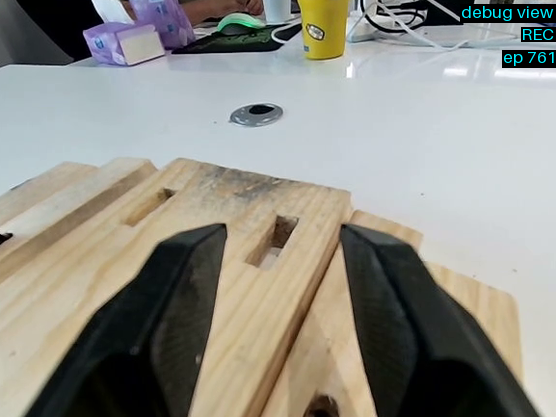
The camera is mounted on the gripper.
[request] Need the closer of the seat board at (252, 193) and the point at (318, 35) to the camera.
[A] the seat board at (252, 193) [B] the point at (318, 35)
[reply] [A] the seat board at (252, 193)
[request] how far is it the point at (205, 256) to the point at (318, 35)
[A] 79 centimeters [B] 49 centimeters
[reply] [B] 49 centimeters
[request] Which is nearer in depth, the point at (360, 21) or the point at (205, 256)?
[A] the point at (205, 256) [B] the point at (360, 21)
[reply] [A] the point at (205, 256)
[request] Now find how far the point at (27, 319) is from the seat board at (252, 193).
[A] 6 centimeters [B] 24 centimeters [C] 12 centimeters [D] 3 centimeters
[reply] [C] 12 centimeters
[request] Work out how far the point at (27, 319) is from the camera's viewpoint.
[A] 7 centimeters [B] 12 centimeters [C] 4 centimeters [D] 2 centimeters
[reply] [B] 12 centimeters
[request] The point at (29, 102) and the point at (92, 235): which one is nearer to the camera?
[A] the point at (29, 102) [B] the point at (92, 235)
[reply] [B] the point at (92, 235)
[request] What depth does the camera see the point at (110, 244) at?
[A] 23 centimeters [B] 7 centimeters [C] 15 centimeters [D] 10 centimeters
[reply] [C] 15 centimeters
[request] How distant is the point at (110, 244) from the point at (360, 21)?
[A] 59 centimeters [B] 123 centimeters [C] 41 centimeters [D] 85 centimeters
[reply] [A] 59 centimeters
